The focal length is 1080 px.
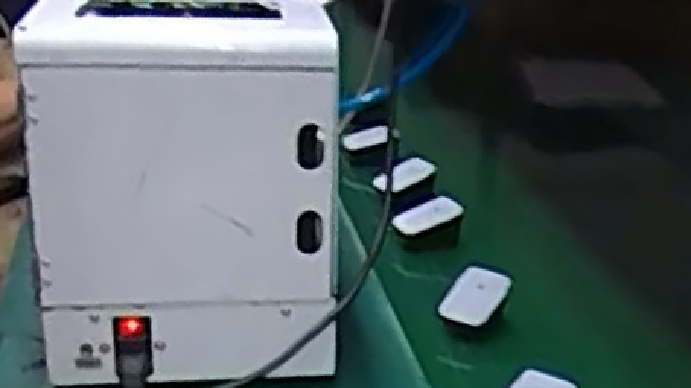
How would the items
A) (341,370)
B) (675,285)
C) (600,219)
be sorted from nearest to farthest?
(341,370) < (675,285) < (600,219)

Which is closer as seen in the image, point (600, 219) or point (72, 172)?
point (72, 172)

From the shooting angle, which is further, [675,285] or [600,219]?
[600,219]

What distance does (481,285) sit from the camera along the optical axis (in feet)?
3.157

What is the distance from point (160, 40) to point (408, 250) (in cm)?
46.1

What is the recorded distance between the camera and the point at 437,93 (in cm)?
189.9

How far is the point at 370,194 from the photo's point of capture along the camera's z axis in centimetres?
130.6

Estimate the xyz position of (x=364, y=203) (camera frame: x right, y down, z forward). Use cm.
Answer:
(2.3, 1.1, 131.7)

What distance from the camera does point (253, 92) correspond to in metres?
0.753

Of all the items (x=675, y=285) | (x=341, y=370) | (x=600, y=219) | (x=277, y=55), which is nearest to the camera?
(x=277, y=55)

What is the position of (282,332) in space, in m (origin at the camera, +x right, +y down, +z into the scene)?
(-0.047, 0.104, 0.815)

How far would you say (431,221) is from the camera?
1.138 m

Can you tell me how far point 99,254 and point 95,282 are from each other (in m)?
0.021

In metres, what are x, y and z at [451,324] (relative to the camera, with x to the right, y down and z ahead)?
(0.095, 0.117, 0.966)

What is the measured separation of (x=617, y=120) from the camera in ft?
5.405

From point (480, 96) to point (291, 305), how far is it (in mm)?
1144

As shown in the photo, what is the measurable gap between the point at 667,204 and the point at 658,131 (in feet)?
0.365

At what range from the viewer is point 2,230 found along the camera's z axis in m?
1.435

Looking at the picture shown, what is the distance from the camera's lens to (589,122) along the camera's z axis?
1676mm

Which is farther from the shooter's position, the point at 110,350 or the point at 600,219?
the point at 600,219

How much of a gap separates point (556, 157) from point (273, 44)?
1157 mm

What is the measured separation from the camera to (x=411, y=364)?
2.908 feet

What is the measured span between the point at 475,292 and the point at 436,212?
189 mm
